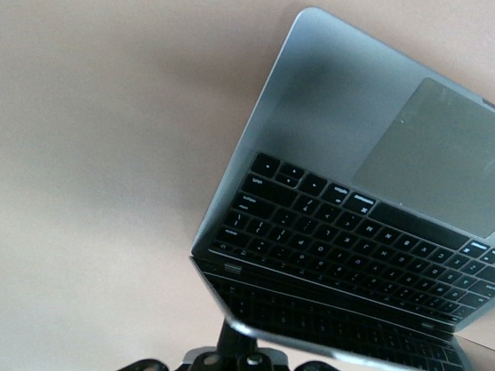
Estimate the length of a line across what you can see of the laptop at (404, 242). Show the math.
Physical span ≈ 18.1 cm
Edges: (351, 360), (473, 93)
Span in the image = √((473 − 351)² + (360 − 93)²) = 294 px
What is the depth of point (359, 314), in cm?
31.2
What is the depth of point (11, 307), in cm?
35.2
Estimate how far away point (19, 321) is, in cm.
36.8
